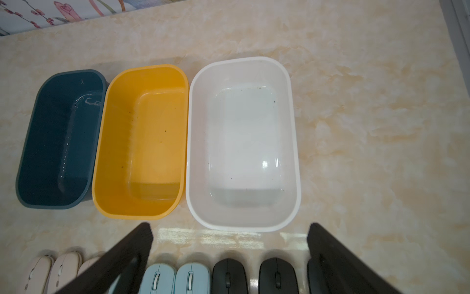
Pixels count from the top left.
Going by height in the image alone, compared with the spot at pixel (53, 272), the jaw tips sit higher.
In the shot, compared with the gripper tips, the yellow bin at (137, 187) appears higher.
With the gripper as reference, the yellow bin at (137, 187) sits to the left.
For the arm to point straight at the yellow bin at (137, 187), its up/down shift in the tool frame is 5.3 inches down.
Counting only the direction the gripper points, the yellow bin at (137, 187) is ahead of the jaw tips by 7.5 inches.
